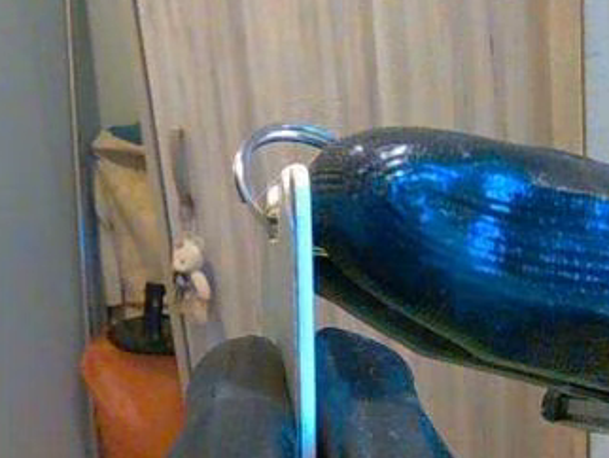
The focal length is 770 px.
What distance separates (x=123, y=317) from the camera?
1.250 meters

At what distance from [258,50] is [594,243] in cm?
81.9

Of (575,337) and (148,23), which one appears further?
(148,23)

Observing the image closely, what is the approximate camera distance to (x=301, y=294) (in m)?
0.084

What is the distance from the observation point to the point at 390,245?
0.309 feet

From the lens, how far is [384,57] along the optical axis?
829 mm

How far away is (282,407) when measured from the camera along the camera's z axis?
78mm

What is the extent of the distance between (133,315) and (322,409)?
120.6cm

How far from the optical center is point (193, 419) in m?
0.075

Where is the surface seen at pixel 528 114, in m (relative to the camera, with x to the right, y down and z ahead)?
(0.211, -0.107, 0.769)

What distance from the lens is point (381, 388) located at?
8.3 centimetres

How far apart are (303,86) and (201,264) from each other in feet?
0.828

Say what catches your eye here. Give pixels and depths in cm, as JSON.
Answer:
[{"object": "flat white hook plate", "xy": [292, 309], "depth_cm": 8.5}]

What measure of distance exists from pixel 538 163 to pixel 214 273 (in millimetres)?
867

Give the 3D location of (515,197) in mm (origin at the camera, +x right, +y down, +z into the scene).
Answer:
(26, -4, 99)

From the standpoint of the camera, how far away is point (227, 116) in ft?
3.010

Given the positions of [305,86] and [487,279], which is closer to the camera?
[487,279]
